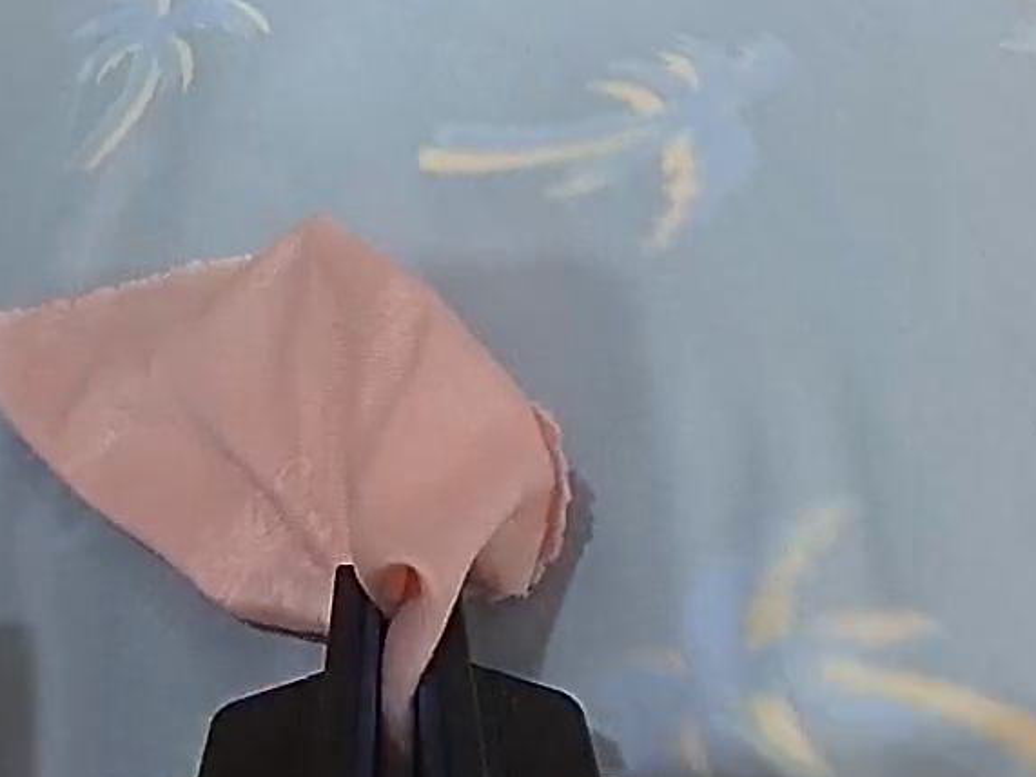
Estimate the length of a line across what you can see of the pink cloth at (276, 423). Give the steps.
Actual span ≈ 4.8 cm
Edges: (156, 550), (416, 277)
Span in the image = √((416 - 156)² + (550 - 277)²) = 377 px
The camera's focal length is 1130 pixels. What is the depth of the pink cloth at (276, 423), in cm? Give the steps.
Depth = focal length · actual span / span in the image = 1130 · 4.8 / 377 = 14.4 cm
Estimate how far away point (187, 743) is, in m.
0.134
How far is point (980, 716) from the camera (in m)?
0.107
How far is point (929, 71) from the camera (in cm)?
15.5
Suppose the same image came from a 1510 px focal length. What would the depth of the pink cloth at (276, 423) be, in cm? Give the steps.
Depth = focal length · actual span / span in the image = 1510 · 4.8 / 377 = 19.2 cm
